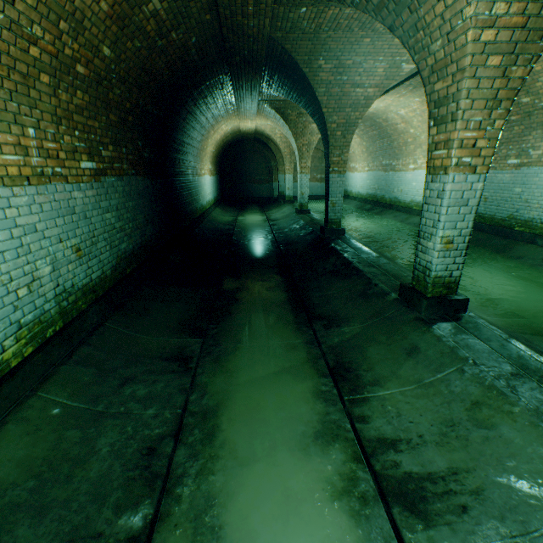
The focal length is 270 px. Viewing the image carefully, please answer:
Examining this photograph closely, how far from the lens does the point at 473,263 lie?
7.16 meters

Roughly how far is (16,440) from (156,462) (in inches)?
43.0

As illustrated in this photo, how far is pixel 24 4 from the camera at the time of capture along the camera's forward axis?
7.79 feet

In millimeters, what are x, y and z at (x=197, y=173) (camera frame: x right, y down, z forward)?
(-3185, -4204, 11648)

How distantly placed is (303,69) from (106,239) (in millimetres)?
5493

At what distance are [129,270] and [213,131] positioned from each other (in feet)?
32.2

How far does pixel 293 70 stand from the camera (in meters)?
6.34

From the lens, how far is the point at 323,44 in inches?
216

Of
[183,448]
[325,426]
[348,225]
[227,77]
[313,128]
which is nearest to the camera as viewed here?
[183,448]

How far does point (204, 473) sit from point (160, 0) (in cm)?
563

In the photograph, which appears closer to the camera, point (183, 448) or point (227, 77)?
point (183, 448)

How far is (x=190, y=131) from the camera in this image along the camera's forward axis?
915 centimetres

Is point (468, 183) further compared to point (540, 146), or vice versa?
point (540, 146)

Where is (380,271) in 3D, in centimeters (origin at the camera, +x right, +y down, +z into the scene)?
(214, 1, 533)

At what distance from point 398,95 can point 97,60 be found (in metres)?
9.20

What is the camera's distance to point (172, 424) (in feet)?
8.43

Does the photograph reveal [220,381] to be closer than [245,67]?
Yes

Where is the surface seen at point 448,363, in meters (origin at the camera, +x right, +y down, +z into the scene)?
(1.87, 0.98, 2.88)

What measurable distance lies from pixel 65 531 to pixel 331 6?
6.86m

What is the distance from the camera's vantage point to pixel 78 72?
3299mm

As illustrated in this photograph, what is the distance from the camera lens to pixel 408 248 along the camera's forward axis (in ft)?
28.6

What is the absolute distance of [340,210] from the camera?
8.23 metres

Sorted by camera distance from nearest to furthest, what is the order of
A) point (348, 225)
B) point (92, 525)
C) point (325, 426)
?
point (92, 525), point (325, 426), point (348, 225)
